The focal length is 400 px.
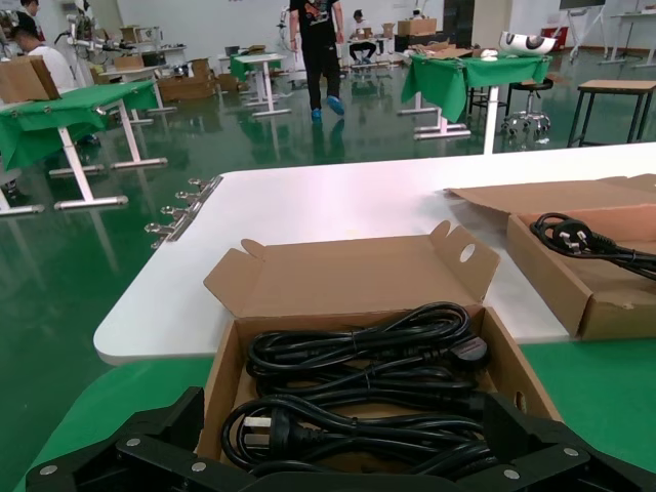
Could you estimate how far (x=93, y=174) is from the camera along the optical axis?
11.747ft

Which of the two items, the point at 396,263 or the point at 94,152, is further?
the point at 94,152

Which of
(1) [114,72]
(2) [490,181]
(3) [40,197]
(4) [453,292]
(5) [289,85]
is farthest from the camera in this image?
(5) [289,85]

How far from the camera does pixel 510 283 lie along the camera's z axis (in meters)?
0.462

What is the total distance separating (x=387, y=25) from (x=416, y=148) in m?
3.280

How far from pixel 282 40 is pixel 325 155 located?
3700 mm

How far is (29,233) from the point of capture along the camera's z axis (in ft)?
8.486

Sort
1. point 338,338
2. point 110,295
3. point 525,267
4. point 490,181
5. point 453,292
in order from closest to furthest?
point 338,338, point 453,292, point 525,267, point 490,181, point 110,295

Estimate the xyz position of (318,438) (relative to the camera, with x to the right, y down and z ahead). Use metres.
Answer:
(-0.005, 0.140, 0.289)

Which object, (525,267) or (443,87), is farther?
(443,87)

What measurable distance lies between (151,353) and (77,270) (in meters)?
2.063

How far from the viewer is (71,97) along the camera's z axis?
110.53 inches

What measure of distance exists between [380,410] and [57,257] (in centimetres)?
250.0

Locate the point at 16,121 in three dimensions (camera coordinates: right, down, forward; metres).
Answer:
(-1.946, -0.771, 2.506)

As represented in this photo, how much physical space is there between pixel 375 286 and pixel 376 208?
0.259 metres

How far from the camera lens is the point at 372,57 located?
6.180m

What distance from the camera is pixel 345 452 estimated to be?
0.951 feet

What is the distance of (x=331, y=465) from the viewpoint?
28.7 centimetres

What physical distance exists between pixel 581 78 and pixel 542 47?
11.059 ft

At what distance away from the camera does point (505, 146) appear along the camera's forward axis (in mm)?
3196

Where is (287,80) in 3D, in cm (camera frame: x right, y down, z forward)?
(-59.1, -255.0, 626.4)

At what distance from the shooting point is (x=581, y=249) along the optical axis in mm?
416

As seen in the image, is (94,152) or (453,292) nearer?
(453,292)
